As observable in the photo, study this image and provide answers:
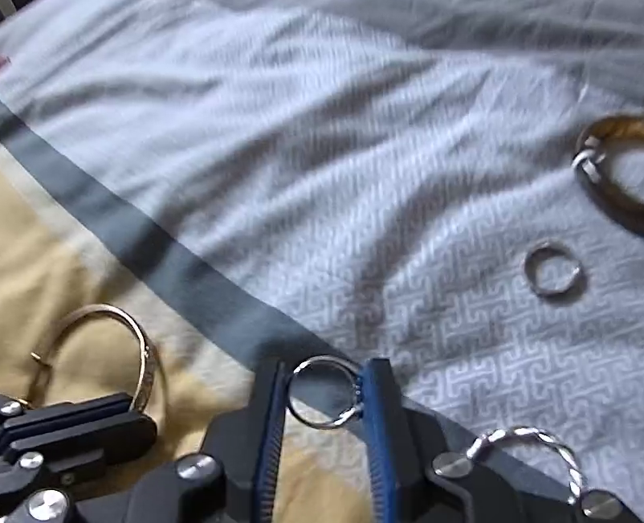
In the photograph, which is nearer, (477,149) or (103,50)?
(477,149)

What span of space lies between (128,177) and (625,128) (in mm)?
244

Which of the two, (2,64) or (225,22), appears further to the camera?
(2,64)

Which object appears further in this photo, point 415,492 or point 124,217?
point 124,217

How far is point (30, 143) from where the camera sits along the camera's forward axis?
294 mm

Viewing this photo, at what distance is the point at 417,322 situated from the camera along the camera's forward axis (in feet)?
0.533

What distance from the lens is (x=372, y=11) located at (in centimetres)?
29.4

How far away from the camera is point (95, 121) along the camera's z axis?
0.936 feet

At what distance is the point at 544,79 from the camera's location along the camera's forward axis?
0.723ft

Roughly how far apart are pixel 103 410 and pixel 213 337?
49 millimetres

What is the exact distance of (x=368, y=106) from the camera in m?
0.233

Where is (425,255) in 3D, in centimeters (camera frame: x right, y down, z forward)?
(3.7, -0.2, 17.6)

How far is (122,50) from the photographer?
341 millimetres

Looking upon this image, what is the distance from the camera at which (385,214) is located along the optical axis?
19.0 centimetres

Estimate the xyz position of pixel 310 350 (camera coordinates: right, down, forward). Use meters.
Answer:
(-0.004, 0.030, 0.166)

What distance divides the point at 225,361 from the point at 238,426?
7.9 cm

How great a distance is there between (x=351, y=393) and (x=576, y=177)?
124 mm

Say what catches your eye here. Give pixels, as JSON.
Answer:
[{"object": "silver ring", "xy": [529, 445]}, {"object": "small ring", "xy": [327, 391]}]
